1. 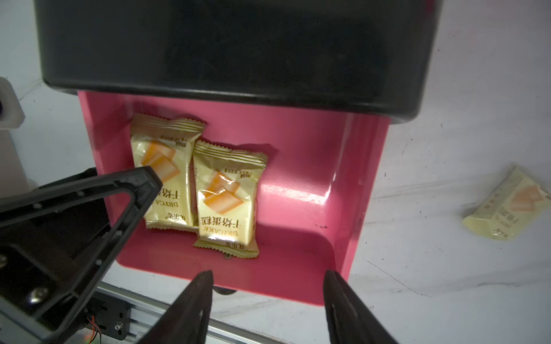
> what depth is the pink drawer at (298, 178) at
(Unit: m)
0.146 m from the camera.
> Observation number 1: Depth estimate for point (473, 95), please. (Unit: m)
Its depth is about 0.224 m.
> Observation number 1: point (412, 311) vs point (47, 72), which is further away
point (412, 311)
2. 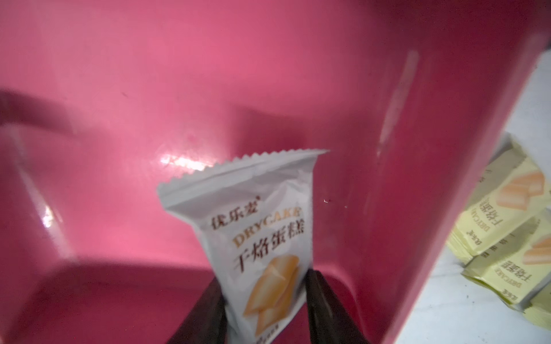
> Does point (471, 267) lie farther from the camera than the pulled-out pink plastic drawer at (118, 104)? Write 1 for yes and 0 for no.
1
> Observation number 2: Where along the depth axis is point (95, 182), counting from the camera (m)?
Approximately 0.106 m.
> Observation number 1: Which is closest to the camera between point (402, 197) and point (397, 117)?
Point (397, 117) sits closer.
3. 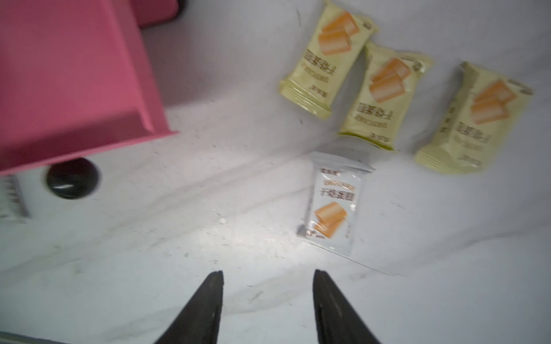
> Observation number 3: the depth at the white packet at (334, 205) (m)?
0.189 m, roughly.
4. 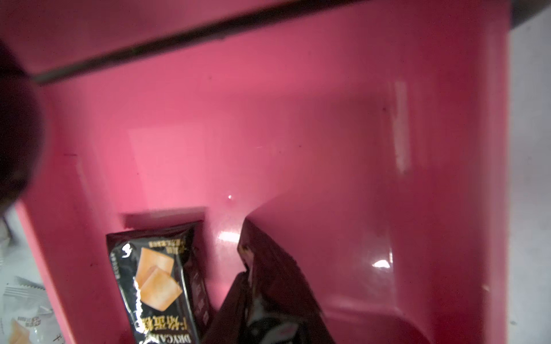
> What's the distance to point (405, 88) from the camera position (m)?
Roughly 0.082 m from the viewpoint.
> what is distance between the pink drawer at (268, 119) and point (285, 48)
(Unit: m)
It's about 0.031 m.
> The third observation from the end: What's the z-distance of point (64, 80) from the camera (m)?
0.082 m.
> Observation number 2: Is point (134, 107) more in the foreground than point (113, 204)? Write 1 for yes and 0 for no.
1
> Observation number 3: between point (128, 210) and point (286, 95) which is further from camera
Point (128, 210) is more distant.
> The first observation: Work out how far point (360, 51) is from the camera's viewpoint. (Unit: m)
Depth: 0.072 m.
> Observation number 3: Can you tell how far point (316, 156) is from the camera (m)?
About 0.185 m.
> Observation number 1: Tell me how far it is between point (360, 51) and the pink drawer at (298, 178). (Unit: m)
It's about 0.088 m.
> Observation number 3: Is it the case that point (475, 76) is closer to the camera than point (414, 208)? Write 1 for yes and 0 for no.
1
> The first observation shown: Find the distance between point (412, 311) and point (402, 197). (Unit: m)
It's about 0.159 m.
